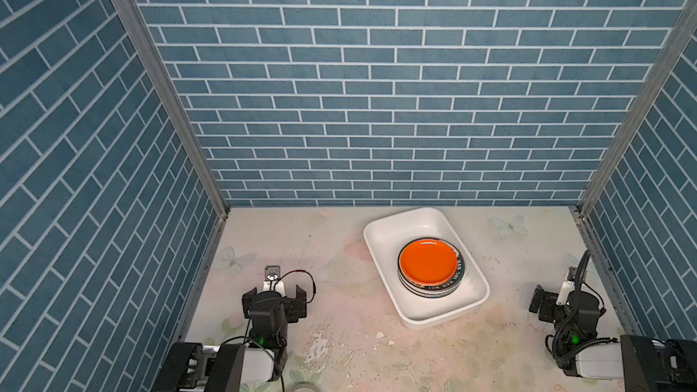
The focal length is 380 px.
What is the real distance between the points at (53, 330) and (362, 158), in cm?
80.0
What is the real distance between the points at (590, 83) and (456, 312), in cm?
66.8
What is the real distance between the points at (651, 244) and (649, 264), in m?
0.052
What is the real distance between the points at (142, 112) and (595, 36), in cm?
106.6
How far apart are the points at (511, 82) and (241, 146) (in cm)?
76.6
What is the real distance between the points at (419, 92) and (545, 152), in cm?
42.7
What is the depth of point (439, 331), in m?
0.967
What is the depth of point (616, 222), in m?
1.124
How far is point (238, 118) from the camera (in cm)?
103.7
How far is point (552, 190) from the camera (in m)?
1.247
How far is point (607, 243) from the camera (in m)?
1.171
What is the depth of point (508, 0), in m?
0.817
